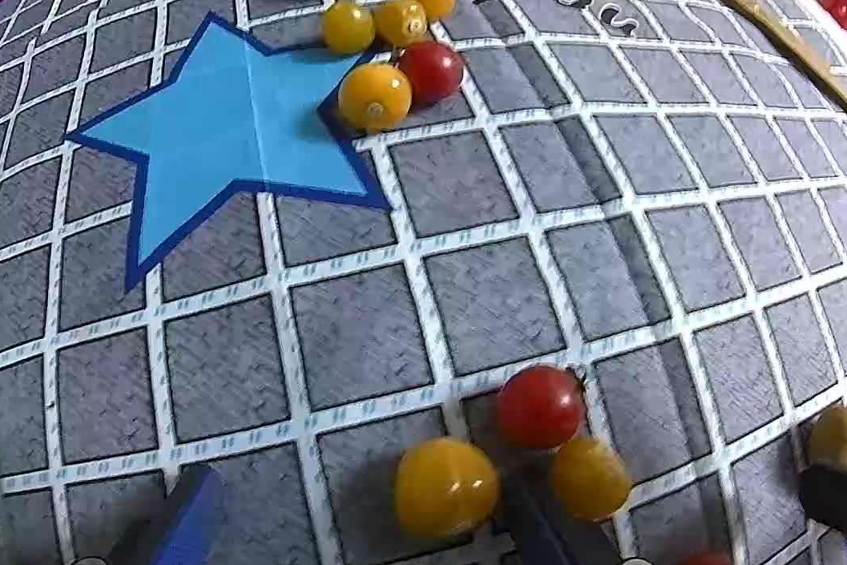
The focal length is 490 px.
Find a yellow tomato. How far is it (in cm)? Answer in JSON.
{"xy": [445, 488], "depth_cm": 10.3}
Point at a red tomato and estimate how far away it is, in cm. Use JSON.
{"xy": [541, 408], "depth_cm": 11.2}
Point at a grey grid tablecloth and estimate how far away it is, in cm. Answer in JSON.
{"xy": [517, 211], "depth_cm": 14.5}
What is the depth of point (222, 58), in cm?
17.4
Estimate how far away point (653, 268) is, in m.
0.14
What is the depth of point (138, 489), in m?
0.12
